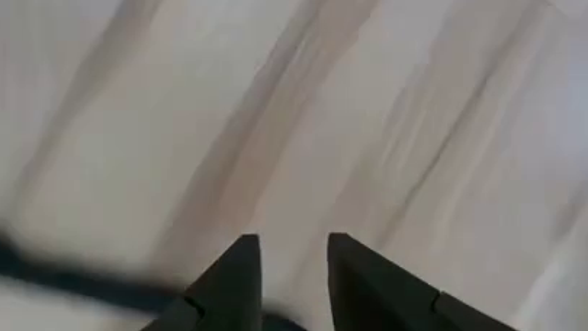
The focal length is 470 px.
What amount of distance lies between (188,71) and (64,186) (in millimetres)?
55

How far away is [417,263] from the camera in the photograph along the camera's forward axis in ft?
0.61

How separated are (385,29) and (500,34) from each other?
0.05 m

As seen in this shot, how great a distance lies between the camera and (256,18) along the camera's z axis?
15.5 cm

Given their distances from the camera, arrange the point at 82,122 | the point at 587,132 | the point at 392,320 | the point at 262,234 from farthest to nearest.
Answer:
the point at 587,132 > the point at 262,234 > the point at 82,122 > the point at 392,320

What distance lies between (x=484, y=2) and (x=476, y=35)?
0.01m

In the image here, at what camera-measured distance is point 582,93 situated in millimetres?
196

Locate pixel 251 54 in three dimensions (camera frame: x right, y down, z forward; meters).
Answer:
(-0.014, -0.037, 0.156)

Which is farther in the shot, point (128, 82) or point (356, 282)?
point (128, 82)

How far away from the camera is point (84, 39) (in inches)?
5.52

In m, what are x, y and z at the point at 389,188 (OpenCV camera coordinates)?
(0.035, 0.008, 0.178)

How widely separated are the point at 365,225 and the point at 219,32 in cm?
8.6

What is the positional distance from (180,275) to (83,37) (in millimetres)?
85

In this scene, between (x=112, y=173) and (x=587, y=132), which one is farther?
(x=587, y=132)

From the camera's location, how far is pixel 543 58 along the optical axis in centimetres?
18.8

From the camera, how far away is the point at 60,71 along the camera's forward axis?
139 millimetres

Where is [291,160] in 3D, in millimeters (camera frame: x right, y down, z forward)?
(-2, -2, 165)

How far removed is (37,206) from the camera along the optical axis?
14.3 centimetres

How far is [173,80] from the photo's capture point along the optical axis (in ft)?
0.49

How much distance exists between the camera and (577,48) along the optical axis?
0.19 meters

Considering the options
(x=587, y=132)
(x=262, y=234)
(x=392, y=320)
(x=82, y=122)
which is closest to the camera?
(x=392, y=320)

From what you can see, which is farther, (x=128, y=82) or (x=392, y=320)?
(x=128, y=82)
